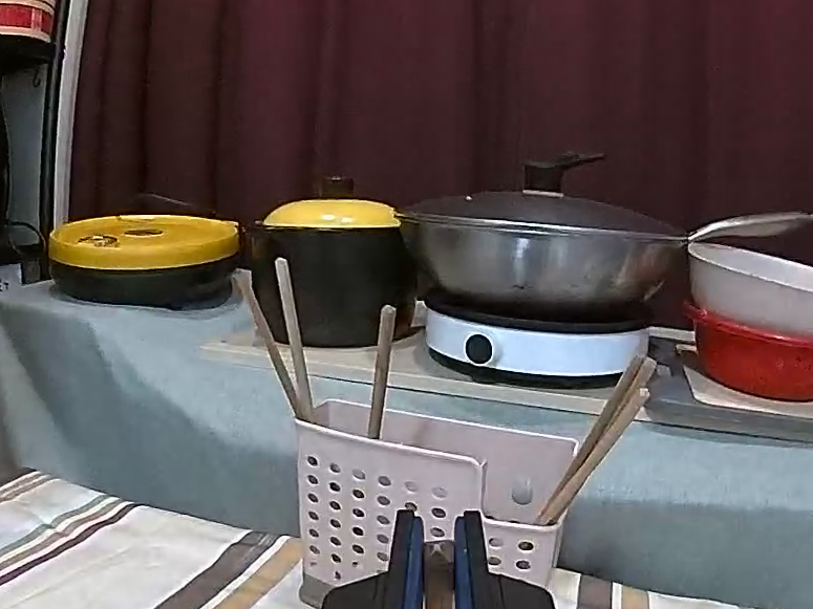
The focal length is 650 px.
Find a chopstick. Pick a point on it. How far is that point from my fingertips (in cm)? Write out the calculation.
Where the fingertips would meet: pixel (444, 549), depth ≈ 12.9 cm
Chopstick: pixel (283, 275), depth ≈ 43.7 cm
Forward = object depth - fingertip depth = 43.7 - 12.9 = 30.8 cm
Right of the fingertips ≈ -10.9 cm
Down from the fingertips ≈ -10.4 cm
Straight-line distance = √(forward² + right² + down²) = √(30.8² + (-10.9)² + (-10.4)²) = 34.3 cm
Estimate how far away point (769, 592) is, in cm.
50.2
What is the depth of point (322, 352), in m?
0.756
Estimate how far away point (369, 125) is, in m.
1.093
